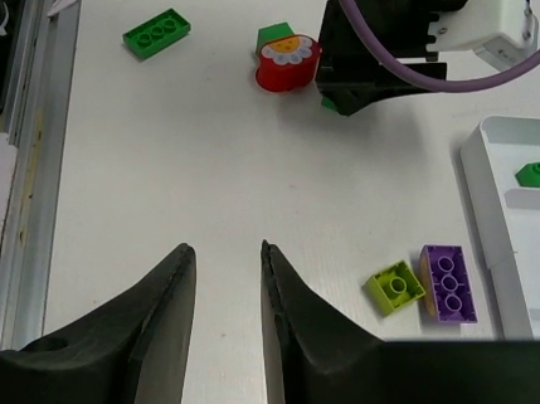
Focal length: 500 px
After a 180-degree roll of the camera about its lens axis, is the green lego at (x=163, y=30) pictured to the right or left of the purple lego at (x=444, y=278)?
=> Right.
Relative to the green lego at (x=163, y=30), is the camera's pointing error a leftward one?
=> No.
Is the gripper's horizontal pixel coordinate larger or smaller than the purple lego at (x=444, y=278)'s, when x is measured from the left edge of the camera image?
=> Smaller.
